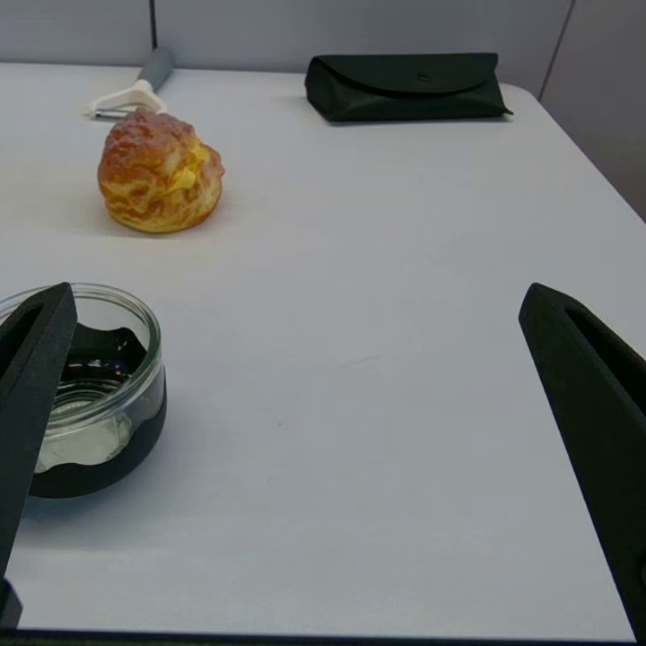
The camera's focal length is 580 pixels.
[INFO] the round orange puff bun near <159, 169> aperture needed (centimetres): 8.0
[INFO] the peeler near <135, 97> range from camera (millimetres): 513
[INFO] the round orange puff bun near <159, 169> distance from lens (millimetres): 365
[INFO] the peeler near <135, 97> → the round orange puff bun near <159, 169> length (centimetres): 18.6
